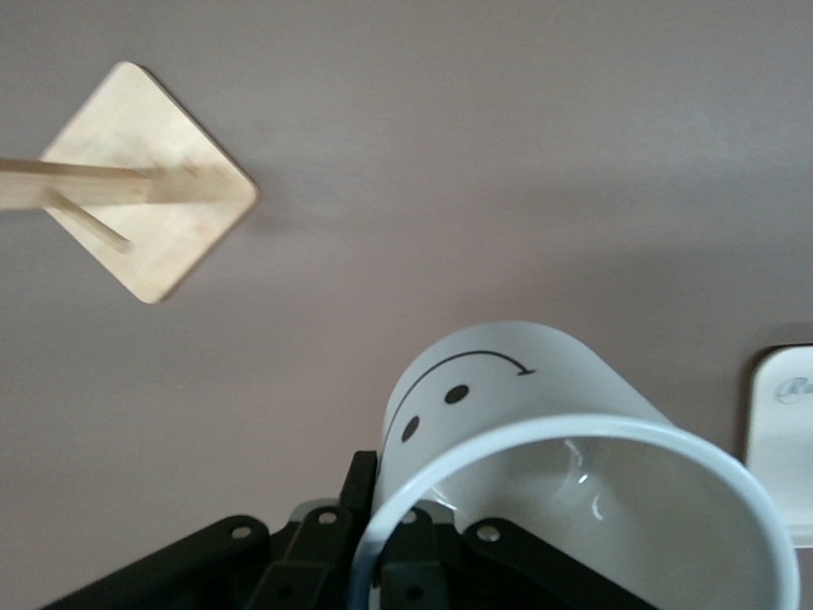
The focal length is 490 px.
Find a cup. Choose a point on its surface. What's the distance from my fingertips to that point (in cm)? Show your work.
Where the fingertips would meet: at (379, 496), depth ≈ 16.4 cm
Cup: at (512, 425), depth ≈ 10.0 cm
Forward = object depth − fingertip depth = 10.0 − 16.4 = -6.4 cm
Right of the fingertips ≈ 3.1 cm
Down from the fingertips ≈ -3.9 cm
Total distance = √(forward² + right² + down²) = √((-6.4)² + 3.1² + (-3.9)²) = 8.1 cm
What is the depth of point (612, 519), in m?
0.169
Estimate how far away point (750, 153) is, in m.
0.433
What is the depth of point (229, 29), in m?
0.422
